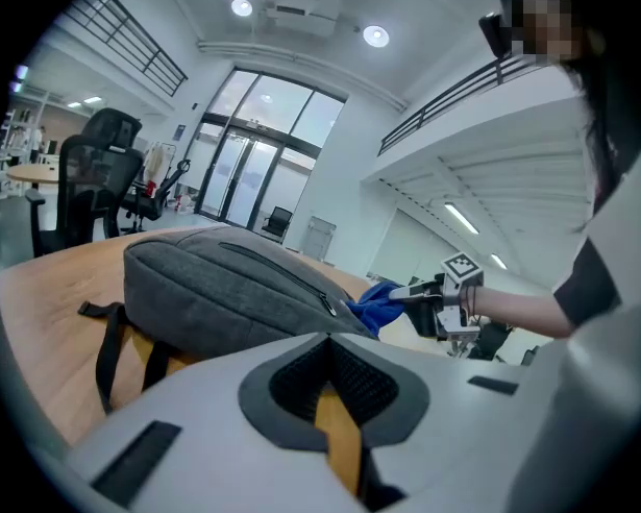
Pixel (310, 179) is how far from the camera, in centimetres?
Close to 346.8 centimetres.

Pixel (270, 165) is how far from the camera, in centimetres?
Close to 354.7 centimetres.

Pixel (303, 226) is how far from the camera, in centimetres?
Close to 368.8 centimetres.

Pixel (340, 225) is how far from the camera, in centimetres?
Close to 376.8 centimetres.

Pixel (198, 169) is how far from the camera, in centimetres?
Close to 331.3 centimetres.

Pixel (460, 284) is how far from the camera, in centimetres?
Close to 22.3 centimetres.

